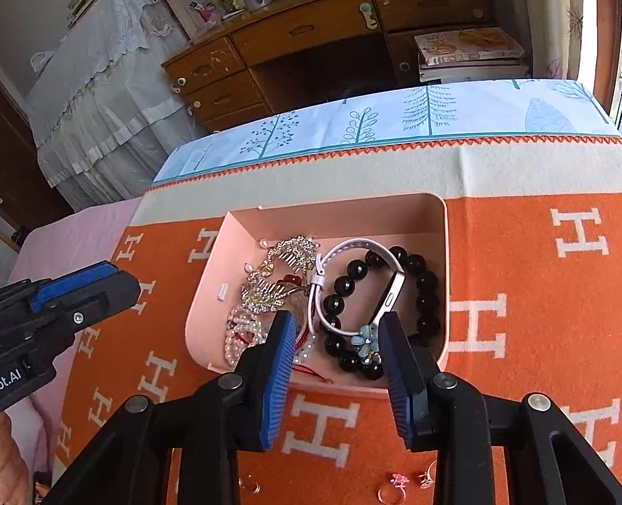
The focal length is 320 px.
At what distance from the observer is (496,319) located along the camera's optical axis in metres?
0.191

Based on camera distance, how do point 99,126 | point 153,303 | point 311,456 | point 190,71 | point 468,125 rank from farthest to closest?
point 99,126 > point 190,71 > point 153,303 > point 468,125 > point 311,456

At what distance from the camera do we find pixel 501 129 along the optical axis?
0.913ft

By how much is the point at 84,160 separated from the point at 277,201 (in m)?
1.944

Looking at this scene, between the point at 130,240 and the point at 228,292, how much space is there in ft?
0.941

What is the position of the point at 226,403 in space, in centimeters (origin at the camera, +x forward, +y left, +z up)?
(6.9, 2.1, -3.7)

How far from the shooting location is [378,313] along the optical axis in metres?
0.210

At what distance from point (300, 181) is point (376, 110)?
14.7 centimetres

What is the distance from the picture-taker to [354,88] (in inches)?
49.51

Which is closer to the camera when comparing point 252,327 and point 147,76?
point 252,327

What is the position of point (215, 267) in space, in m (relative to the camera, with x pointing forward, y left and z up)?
(0.269, 0.084, -0.014)

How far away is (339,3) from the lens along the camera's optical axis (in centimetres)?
77.7

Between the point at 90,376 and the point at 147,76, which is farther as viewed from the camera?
the point at 147,76

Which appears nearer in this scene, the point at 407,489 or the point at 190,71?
the point at 407,489

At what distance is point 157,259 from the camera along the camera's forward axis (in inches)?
15.38

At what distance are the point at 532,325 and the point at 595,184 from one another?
0.522ft

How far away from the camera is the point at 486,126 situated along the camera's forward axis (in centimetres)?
29.0

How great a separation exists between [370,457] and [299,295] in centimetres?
13.5

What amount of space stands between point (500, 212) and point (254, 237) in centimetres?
23.3

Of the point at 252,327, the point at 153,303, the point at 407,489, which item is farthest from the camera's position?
the point at 153,303

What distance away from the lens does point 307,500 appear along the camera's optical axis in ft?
0.567

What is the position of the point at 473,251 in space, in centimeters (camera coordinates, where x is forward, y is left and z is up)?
(22.5, -12.7, 0.0)

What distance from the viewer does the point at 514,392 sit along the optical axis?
6.28 inches
